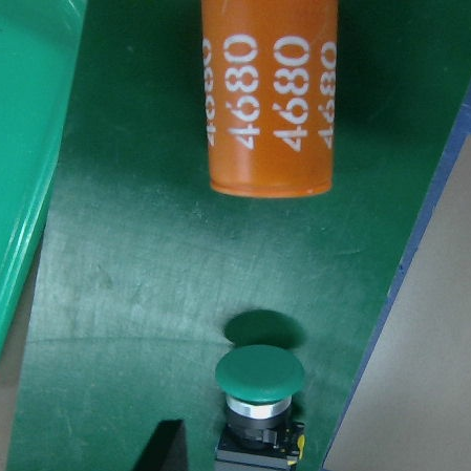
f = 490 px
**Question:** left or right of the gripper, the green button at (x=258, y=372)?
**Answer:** Left.

